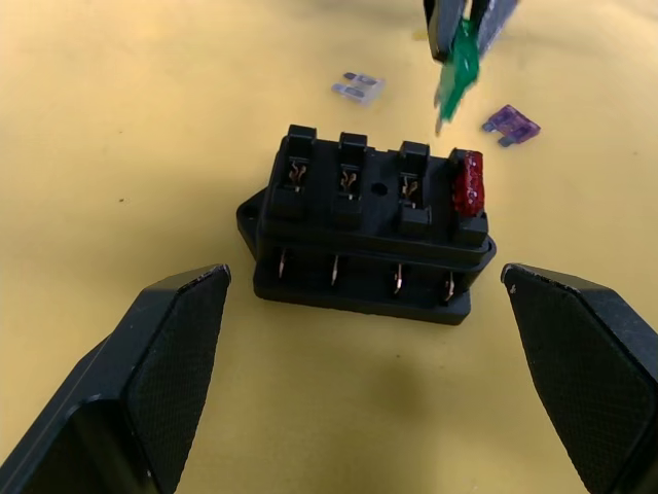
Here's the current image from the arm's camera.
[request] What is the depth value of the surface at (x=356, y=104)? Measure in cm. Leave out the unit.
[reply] 17.8
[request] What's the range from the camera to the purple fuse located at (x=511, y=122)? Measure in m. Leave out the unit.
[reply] 0.178
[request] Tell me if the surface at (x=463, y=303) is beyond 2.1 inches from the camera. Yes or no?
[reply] yes
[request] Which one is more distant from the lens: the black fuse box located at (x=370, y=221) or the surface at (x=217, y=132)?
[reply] surface at (x=217, y=132)
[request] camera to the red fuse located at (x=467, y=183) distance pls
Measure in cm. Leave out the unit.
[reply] 11.4
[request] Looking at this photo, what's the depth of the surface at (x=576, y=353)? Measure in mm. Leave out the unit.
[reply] 73
